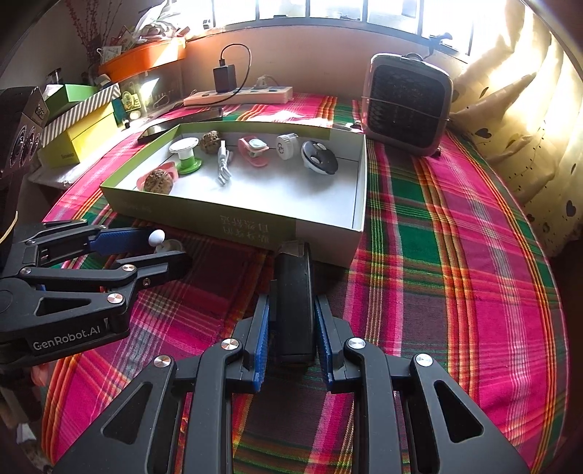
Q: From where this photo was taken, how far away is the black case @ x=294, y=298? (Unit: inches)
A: Depth: 4.1 inches.
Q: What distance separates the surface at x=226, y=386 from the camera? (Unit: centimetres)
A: Its depth is about 6.2 centimetres.
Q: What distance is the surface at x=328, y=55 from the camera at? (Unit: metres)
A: Its depth is about 0.399 metres.
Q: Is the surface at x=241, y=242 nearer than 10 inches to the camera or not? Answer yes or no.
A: Yes.
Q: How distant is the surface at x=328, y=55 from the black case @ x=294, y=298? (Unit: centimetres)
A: About 57.7 centimetres apart.
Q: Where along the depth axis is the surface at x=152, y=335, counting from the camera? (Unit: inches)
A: Roughly 4.5 inches from the viewpoint.
